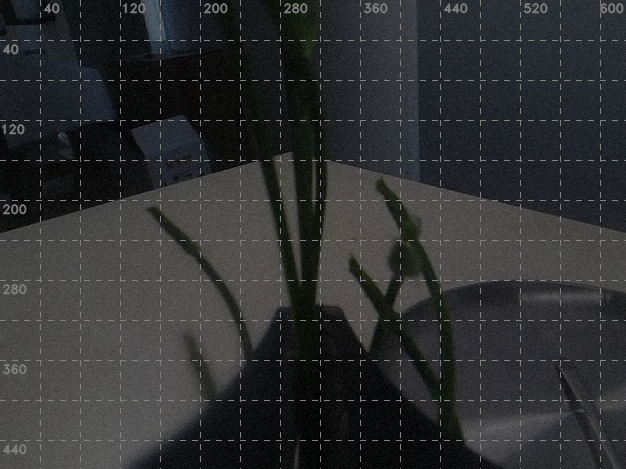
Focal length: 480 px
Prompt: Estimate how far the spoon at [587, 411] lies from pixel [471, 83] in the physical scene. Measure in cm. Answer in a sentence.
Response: I'd say 75.4 centimeters.

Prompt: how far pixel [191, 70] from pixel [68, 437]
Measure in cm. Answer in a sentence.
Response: It's about 179.3 centimeters.

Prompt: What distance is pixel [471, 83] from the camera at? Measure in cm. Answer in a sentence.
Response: Pixel [471, 83] sits about 93.5 centimeters away.

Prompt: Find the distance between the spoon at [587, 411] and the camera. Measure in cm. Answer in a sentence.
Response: That's 29.5 centimeters.

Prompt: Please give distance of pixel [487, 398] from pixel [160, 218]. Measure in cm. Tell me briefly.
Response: approx 48.9 centimeters

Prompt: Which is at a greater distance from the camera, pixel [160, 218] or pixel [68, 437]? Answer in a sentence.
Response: Pixel [160, 218] is further.

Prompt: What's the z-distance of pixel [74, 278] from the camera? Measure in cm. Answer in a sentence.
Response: That's 52.7 centimeters.

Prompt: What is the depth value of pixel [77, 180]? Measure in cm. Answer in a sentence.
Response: It's roughly 216.5 centimeters from the lens.

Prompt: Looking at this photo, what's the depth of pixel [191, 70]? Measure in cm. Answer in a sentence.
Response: I'd estimate 193.0 centimeters.

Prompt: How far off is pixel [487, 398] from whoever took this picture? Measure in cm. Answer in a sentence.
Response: It's about 31.4 centimeters away.

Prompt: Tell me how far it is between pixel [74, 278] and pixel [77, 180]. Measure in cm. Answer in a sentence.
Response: It comes to 183.0 centimeters.

